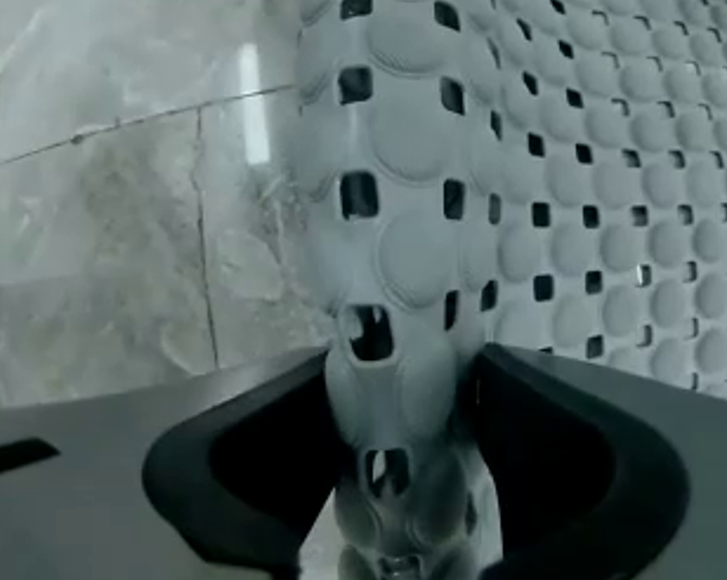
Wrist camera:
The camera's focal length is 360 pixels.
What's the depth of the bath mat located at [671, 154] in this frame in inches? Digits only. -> 5
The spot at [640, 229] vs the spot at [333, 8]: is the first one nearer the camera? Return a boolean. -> false
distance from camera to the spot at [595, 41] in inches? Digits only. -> 4
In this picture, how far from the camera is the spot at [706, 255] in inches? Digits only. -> 5
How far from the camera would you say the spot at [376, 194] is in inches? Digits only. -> 3
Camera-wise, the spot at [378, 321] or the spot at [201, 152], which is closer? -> spot at [378, 321]
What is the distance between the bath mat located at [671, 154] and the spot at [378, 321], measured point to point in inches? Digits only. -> 6
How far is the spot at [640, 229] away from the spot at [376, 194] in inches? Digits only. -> 5
